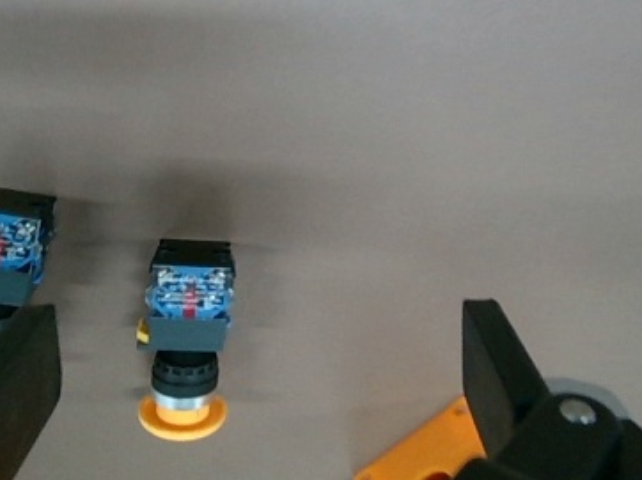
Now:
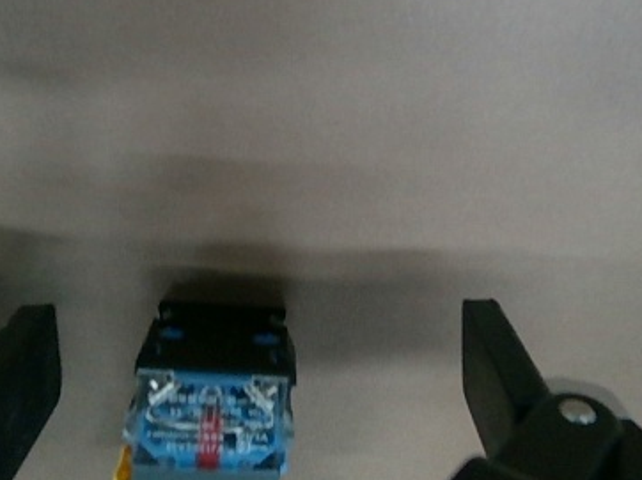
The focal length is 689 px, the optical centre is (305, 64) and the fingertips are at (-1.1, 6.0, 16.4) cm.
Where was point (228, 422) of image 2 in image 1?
[199, 292]
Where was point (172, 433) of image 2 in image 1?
[170, 298]
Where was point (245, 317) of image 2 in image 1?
[208, 244]
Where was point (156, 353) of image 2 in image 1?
[161, 258]
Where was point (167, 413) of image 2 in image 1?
[168, 288]
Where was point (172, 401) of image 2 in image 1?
[171, 281]
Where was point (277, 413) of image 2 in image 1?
[226, 287]
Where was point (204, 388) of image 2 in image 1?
[187, 274]
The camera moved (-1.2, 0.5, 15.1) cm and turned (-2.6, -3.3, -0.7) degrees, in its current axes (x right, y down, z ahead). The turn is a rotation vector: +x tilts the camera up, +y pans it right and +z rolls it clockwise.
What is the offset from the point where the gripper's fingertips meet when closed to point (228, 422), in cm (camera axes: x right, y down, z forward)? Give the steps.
Match in image 1: (199, 292)
Lens distortion: small
Corrected for the turn = (199, 292) rotated by (2.6, 3.3, 0.7) degrees = (238, 255)
Shift in y = 255 − 422 = -167 px
Pixels from centre = 255 − 64 = 191 px
Depth = (focal length × move down − pixels from centre × move ahead) ÷ shift = (689 × 0.5 − 191 × 15.1) ÷ (-167) = (344.5 − 2884.1) ÷ (-167) = -2539.6 ÷ (-167) = 15.2 cm
Right of the camera = (x − centre x) × depth ÷ focal length = (228 − 305) × 15.2 ÷ 689 = -1.7 cm
Down from the camera = (y − centre y) × depth ÷ focal length = (422 − 64) × 15.2 ÷ 689 = 7.9 cm
From the fingertips = (right, down, depth) − fingertips = (-1.7, 7.9, 15.2) − (-1.1, 6.0, 16.4) = (-0.6, 1.9, -1.2) cm
If I closed now, would that point be between the fingertips? no
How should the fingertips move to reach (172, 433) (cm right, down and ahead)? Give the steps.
Match in image 1: (170, 298)
Lens distortion: small
Corrected for the turn = (170, 298) rotated by (2.6, 3.3, 0.7) degrees = (210, 260)
Shift in y = 260 − 433 = -173 px
Pixels from centre = 260 − 64 = 196 px
Depth = (focal length × move down − pixels from centre × move ahead) ÷ shift = (689 × 0.5 − 196 × 15.1) ÷ (-173) = (344.5 − 2959.6) ÷ (-173) = -2615.1 ÷ (-173) = 15.1 cm
Right of the camera = (x − centre x) × depth ÷ focal length = (172 − 305) × 15.1 ÷ 689 = -2.9 cm
Down from the camera = (y − centre y) × depth ÷ focal length = (433 − 64) × 15.1 ÷ 689 = 8.1 cm
From the fingertips = (right, down, depth) − fingertips = (-2.9, 8.1, 15.1) − (-1.1, 6.0, 16.4) = (-1.8, 2.1, -1.3) cm
If I closed now, would that point be between the fingertips? no
